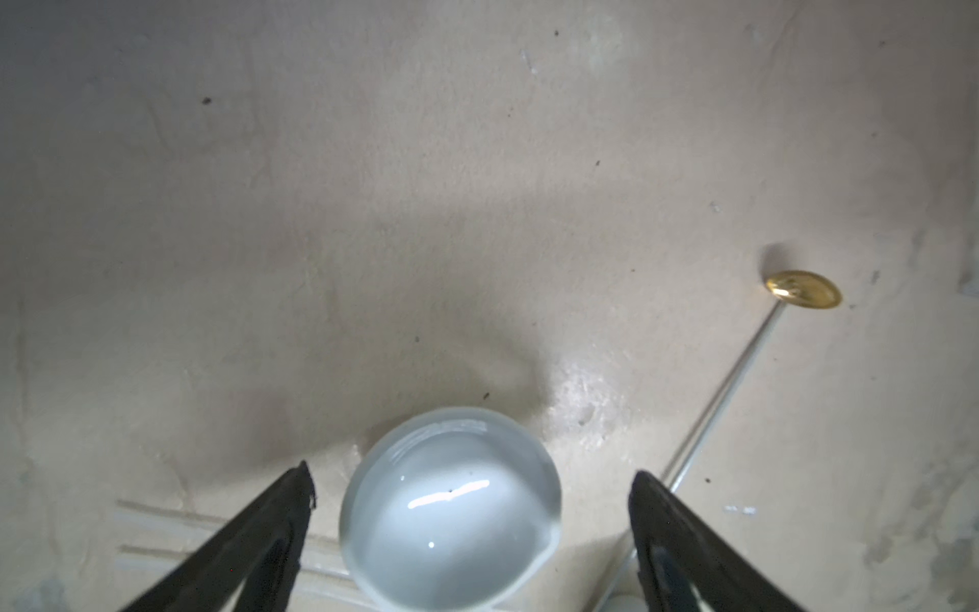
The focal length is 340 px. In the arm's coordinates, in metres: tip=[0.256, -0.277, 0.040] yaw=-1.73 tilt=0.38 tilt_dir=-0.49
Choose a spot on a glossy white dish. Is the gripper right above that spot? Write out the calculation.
Glossy white dish: at (449, 509)
Where the gripper would land: (460, 458)
Gap right in the picture ≈ -0.003 m
Gap up in the picture ≈ -0.018 m
Picture right, in the arm's axes = (cos(yaw), sin(yaw)) = (cos(-1.73), sin(-1.73)) = (-0.159, -0.987)
Picture up, in the arm's axes = (-sin(yaw), cos(yaw)) = (0.987, -0.159)
Move = gap right × picture right + gap up × picture up = -0.003 × (-0.159, -0.987) + (-0.018) × (0.987, -0.159) = (-0.017, 0.006) m
New position = tip + move = (0.256, -0.277) + (-0.017, 0.006) = (0.239, -0.271) m
Length of the move = √((-0.017)² + 0.006²) = 0.018 m
Lined up (within 0.02 m)? 0.018 < 0.02, so yes
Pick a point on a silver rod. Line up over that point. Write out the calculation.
Silver rod: at (727, 392)
Where the gripper would land: (460, 458)
Gap right in the picture ≈ 0.104 m
Gap up in the picture ≈ 0.012 m
Picture right, in the arm's axes = (cos(yaw), sin(yaw)) = (cos(-1.73), sin(-1.73)) = (-0.159, -0.987)
Picture up, in the arm's axes = (-sin(yaw), cos(yaw)) = (0.987, -0.159)
Move = gap right × picture right + gap up × picture up = 0.104 × (-0.159, -0.987) + 0.012 × (0.987, -0.159) = (-0.005, -0.105) m
New position = tip + move = (0.256, -0.277) + (-0.005, -0.105) = (0.251, -0.382) m
Length of the move = √((-0.005)² + (-0.105)²) = 0.105 m
Lined up before moving (within 0.02 m)? 0.105 ≥ 0.02, so no
